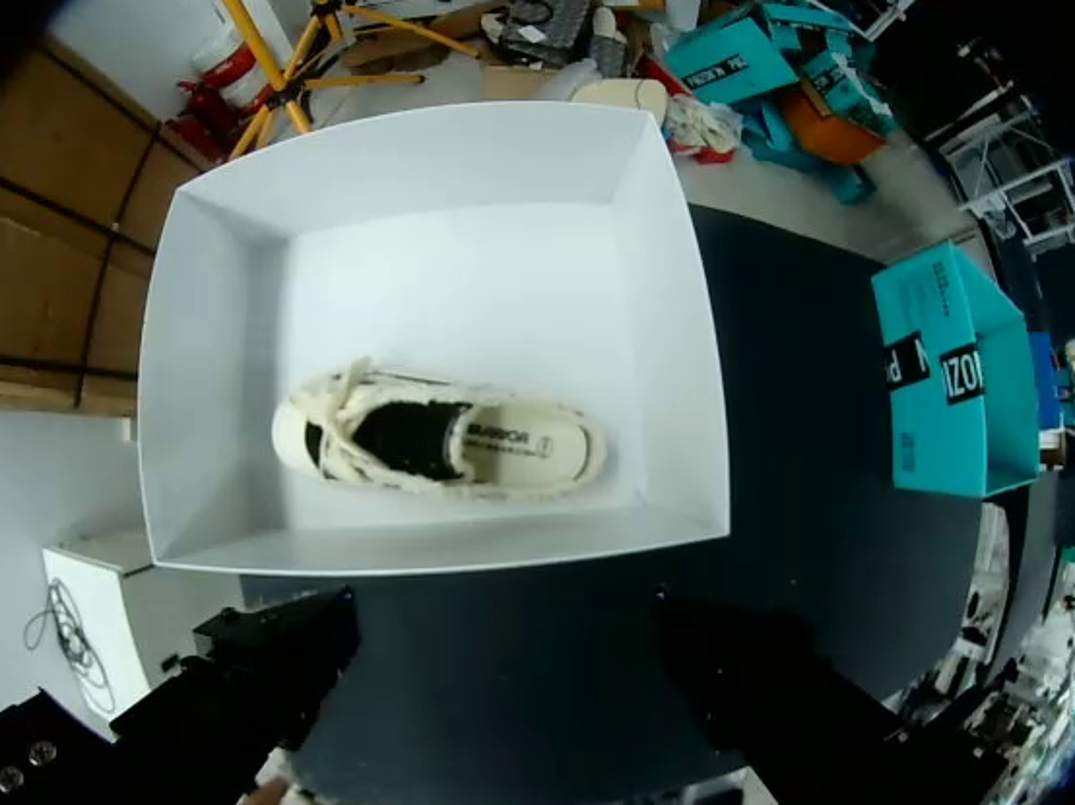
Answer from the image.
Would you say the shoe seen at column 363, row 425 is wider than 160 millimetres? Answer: no
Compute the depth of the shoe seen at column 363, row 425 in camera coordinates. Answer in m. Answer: Roughly 0.288 metres.
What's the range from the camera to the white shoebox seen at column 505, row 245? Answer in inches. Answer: 13.4 inches.
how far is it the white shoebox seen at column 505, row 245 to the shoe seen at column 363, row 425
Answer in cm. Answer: Close to 20.4 centimetres.
